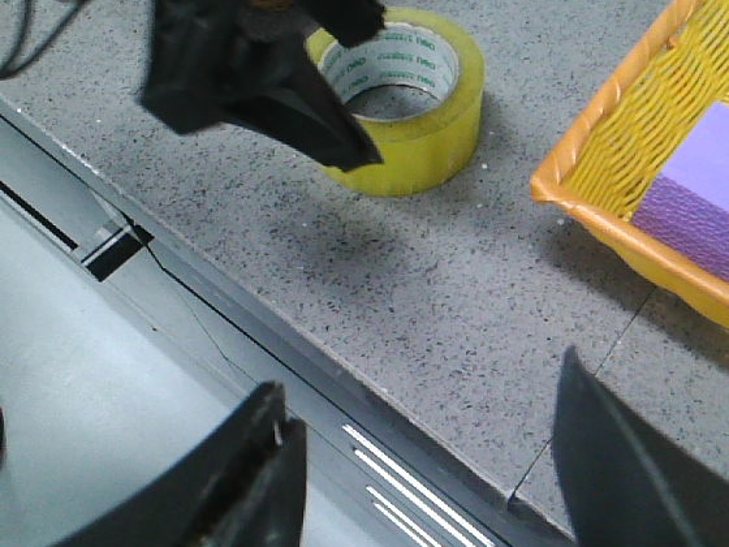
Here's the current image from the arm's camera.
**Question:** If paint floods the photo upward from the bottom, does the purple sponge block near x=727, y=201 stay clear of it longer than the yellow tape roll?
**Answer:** no

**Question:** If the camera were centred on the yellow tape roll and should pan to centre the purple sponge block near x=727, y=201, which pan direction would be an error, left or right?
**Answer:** left

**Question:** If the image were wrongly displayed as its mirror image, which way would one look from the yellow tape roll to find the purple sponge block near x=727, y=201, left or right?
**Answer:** left

